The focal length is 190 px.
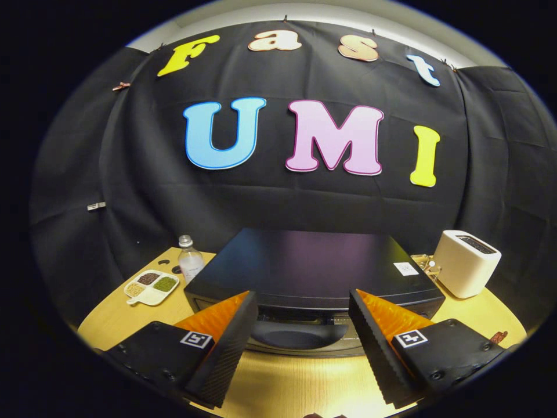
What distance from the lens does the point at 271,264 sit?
0.840 feet

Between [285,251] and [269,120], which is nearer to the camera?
[285,251]

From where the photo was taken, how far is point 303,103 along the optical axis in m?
0.604

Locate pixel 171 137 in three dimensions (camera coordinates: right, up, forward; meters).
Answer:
(-0.449, 0.333, 0.639)

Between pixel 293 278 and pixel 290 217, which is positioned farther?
pixel 290 217

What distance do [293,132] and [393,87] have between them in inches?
21.17

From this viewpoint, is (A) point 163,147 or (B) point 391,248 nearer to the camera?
(B) point 391,248

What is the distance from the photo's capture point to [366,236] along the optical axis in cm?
34.7

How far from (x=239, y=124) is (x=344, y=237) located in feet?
1.913

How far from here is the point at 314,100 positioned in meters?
0.600

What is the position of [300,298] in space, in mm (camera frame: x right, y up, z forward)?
(21, -109, 182)

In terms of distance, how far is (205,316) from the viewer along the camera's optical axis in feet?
0.311

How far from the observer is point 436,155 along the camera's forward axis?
24.14 inches

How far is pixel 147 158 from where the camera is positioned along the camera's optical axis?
0.631 metres

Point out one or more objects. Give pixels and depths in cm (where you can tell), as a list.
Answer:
- divided dish [152,287]: 38.6 cm
- white toaster [466,263]
- wooden table [297,383]
- bottle [191,259]: 33.8 cm

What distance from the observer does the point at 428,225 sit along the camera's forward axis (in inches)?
27.12

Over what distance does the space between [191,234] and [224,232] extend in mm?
147

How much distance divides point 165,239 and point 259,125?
649 millimetres
